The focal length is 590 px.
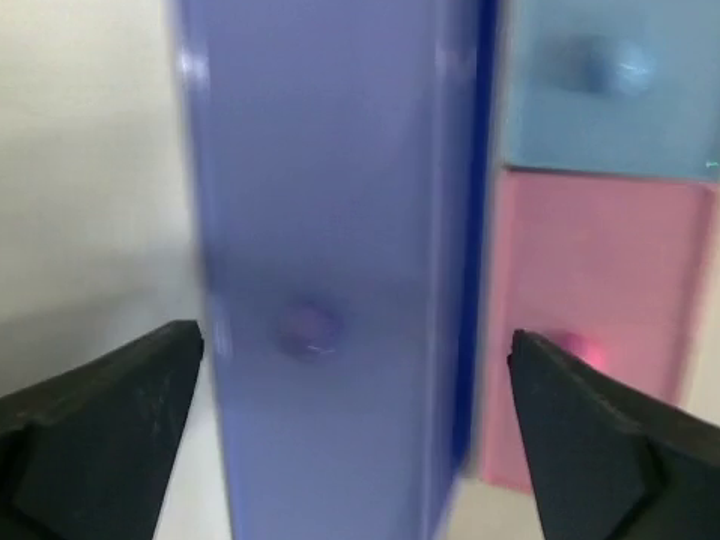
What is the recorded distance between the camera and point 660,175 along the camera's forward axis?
21.2 centimetres

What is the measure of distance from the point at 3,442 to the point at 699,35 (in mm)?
223

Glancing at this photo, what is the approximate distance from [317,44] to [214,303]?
0.291 feet

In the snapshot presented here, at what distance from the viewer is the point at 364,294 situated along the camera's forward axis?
6.87 inches

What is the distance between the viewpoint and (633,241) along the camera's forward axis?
0.22m

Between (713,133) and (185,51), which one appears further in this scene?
(713,133)

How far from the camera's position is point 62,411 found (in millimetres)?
88

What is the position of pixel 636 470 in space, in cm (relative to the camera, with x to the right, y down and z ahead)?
(3.6, 2.6, 7.6)

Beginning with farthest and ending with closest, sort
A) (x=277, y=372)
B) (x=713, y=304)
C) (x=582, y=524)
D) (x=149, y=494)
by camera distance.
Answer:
1. (x=713, y=304)
2. (x=277, y=372)
3. (x=149, y=494)
4. (x=582, y=524)

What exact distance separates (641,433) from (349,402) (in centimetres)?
12.0

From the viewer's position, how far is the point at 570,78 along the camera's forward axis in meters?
0.21

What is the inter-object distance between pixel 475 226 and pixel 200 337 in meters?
0.13

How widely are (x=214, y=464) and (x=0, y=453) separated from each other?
0.485 ft

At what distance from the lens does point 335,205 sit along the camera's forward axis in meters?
0.17

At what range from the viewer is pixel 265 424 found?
0.20 m

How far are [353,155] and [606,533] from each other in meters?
0.11

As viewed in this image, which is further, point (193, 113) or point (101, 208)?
point (193, 113)

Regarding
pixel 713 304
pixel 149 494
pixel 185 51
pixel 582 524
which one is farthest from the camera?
pixel 713 304

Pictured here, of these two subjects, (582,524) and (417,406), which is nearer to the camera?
(582,524)

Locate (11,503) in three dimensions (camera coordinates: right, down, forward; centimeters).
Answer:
(-4.5, 3.0, 7.6)

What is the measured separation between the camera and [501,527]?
0.71m

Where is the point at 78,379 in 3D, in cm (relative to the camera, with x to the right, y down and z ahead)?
(-4.9, 1.9, 10.3)

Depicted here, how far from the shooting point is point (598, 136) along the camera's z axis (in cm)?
21.5
